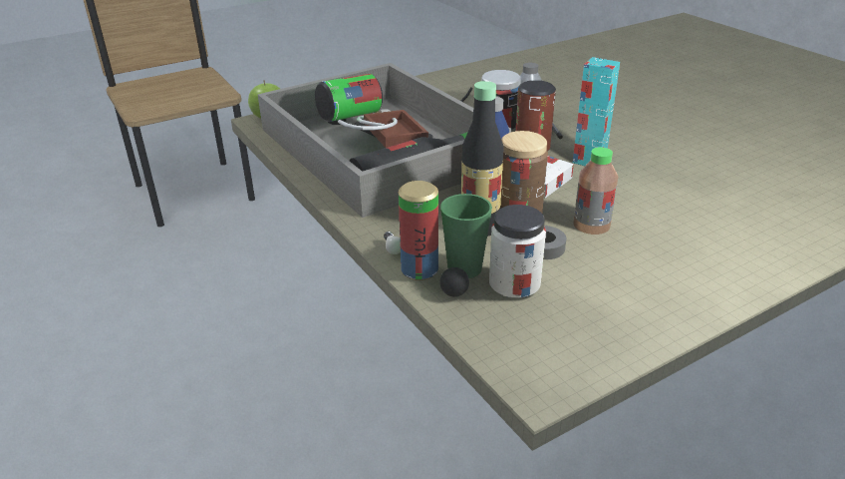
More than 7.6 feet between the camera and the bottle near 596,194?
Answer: no
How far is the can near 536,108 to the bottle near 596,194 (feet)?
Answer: 0.9 feet
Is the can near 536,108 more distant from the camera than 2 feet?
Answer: yes
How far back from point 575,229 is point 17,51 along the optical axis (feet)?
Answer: 11.6 feet
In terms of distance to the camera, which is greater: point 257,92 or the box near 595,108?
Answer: point 257,92
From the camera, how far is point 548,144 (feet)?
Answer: 4.3 feet
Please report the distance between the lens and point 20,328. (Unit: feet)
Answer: 7.6 feet
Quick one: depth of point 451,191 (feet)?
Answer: 3.9 feet
